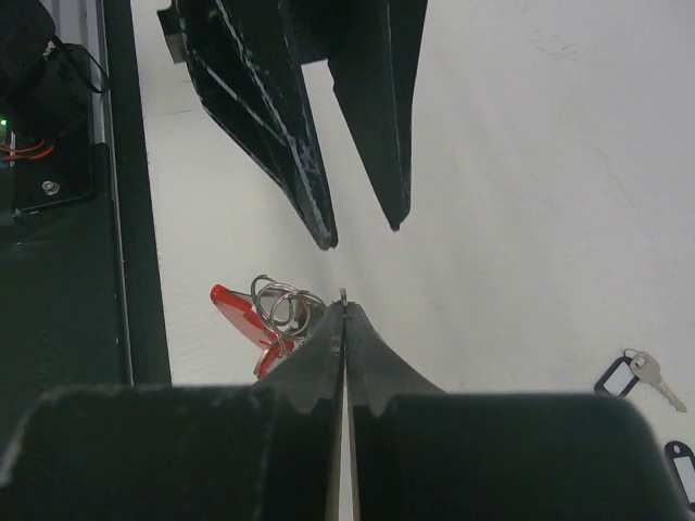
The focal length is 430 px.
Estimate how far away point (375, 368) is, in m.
0.09
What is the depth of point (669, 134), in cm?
43.4
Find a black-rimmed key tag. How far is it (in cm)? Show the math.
Position in the image: (619, 380)
Endpoints: (608, 370), (630, 389)
Size in pixels = √((630 - 608)² + (389 - 370)²) = 29 px
Real size ≈ 2.2 cm
Depth = focal length × real size / size in pixels = 430 × 2.2 / 29 = 32.6 cm
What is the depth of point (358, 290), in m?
0.37
